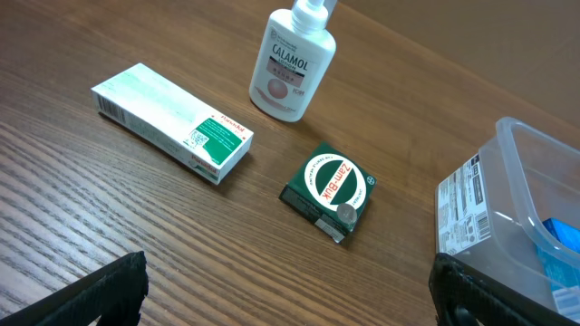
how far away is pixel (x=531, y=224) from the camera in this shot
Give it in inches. 6.9 inches.
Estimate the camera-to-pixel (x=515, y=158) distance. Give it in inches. 8.4 inches.
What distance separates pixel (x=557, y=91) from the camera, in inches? 21.0 inches.
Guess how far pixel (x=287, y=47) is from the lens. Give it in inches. 9.6 inches.
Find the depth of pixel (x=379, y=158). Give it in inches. 12.7 inches.
